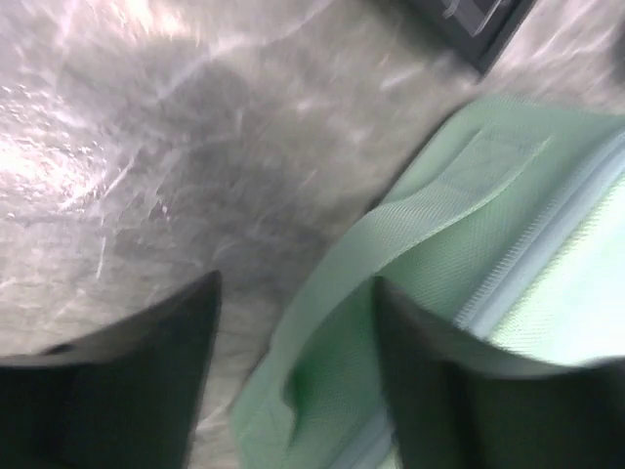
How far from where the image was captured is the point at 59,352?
7.5 centimetres

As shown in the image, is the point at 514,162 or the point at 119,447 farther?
the point at 514,162

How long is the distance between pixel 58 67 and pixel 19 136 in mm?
29

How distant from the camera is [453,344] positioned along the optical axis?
0.267 ft

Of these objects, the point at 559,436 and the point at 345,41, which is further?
the point at 345,41

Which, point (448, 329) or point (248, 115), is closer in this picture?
point (448, 329)

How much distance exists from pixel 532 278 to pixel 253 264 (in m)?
0.122

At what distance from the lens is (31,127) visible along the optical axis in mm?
139

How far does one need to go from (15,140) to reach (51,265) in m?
0.052

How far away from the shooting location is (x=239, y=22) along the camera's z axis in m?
0.149

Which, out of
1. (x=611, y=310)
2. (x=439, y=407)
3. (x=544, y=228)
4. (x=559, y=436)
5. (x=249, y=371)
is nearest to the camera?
(x=559, y=436)

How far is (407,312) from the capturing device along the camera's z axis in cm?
10.3

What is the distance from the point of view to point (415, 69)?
18.2cm

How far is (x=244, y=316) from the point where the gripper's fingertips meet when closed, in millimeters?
65

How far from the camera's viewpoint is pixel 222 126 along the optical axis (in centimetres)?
16.2

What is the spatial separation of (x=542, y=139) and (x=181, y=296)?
0.142 m

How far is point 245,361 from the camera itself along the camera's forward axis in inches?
8.39

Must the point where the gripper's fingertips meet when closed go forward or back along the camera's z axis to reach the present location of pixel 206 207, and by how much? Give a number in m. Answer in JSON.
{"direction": "forward", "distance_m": 0.024}

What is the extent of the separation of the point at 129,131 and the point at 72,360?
11.0 cm

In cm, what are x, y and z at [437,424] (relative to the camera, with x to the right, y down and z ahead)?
(2.4, 3.6, 7.3)

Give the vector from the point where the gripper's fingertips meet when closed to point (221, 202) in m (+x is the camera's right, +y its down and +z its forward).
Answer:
(-0.035, -0.033, 0.025)

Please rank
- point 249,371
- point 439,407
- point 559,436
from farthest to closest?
1. point 249,371
2. point 439,407
3. point 559,436

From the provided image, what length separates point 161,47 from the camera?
144 mm

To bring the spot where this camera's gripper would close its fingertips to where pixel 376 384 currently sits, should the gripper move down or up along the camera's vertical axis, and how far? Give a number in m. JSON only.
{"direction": "down", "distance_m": 0.033}

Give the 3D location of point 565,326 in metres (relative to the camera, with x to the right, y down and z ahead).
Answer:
(0.094, 0.033, 0.139)

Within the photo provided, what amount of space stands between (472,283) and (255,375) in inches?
5.43

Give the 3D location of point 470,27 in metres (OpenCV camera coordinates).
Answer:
(0.068, -0.090, 0.163)
